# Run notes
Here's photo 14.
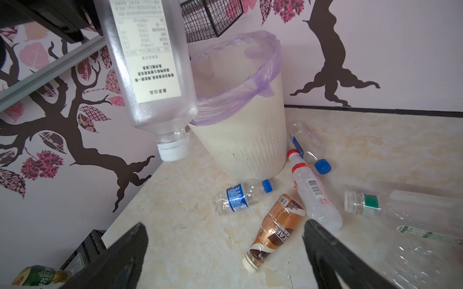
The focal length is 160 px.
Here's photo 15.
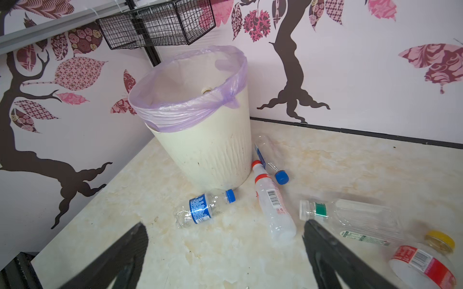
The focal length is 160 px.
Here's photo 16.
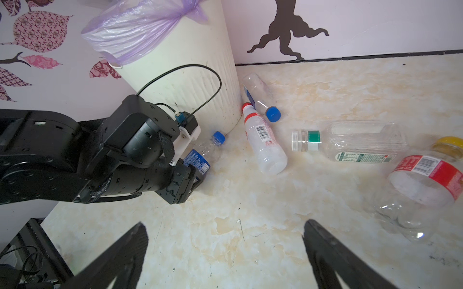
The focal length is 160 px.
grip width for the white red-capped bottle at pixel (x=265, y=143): 0.05 m.
